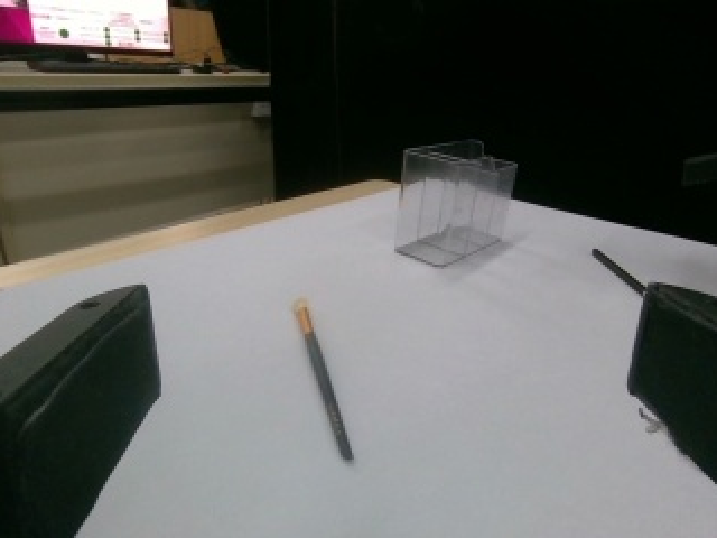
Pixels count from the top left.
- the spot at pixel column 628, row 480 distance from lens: 9.5 inches.
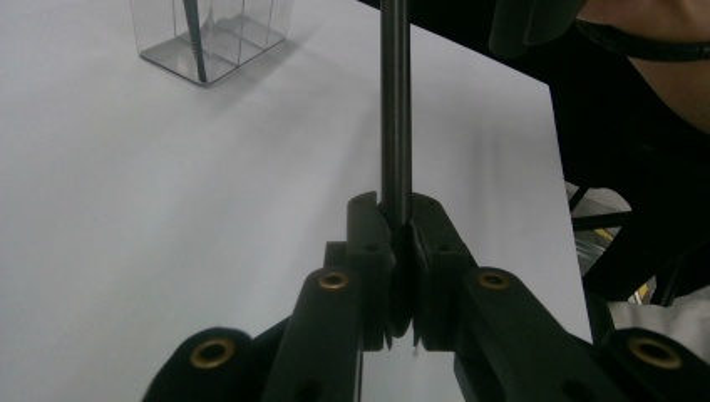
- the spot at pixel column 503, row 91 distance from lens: 16.4 inches.
